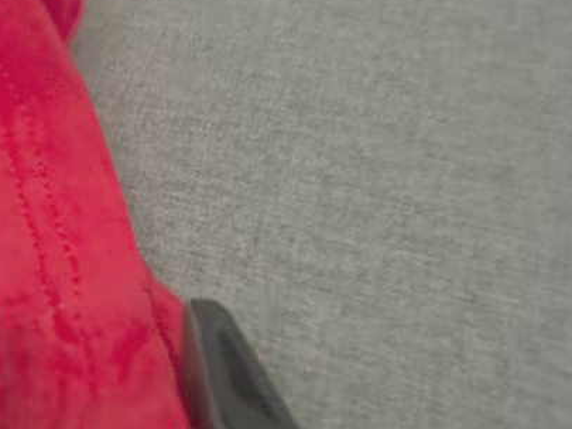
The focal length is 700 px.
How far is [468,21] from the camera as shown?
159mm

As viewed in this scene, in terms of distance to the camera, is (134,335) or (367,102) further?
(367,102)

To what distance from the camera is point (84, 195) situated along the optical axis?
4.70 inches

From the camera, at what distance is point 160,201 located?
0.127 meters

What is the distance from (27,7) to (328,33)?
63 mm

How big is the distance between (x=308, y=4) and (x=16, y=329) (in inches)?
3.69

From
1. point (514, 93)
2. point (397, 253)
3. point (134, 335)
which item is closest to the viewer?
point (134, 335)

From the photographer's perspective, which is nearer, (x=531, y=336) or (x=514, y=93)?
(x=531, y=336)

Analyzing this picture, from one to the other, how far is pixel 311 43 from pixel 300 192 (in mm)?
37

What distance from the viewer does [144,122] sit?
136 mm

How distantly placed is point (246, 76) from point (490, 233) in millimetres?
53

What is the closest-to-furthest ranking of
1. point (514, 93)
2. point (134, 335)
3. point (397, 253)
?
point (134, 335) < point (397, 253) < point (514, 93)

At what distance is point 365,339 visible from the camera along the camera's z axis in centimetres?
11.9

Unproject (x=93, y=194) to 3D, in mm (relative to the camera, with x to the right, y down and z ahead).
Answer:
(-33, -4, 120)

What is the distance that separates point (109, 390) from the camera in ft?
0.333

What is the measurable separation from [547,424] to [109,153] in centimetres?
8.1

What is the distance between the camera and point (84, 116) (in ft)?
0.410

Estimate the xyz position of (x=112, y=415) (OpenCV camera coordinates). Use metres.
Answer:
(-0.025, 0.030, 0.098)

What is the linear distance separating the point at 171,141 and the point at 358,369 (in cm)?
5.4

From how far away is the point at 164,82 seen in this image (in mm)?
142

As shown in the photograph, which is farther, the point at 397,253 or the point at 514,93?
the point at 514,93

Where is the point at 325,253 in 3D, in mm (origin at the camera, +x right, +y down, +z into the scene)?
(6, 7, 126)

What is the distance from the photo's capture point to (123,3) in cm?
15.4
